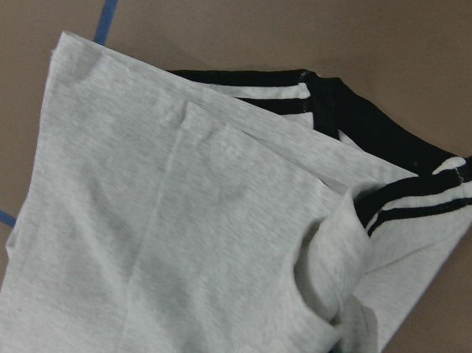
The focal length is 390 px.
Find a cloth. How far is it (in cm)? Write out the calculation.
Pixel: (126, 273)
Edge pixels: (29, 190), (415, 302)
Span in the image = √((415 − 29)² + (302 − 190)²) = 402 px
Physical span ≈ 31.5 cm
Depth = focal length × physical span / span in the image = 390 × 31.5 / 402 = 30.6 cm
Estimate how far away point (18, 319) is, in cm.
33.9
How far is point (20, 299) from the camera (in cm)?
33.2
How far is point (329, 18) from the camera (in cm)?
27.0
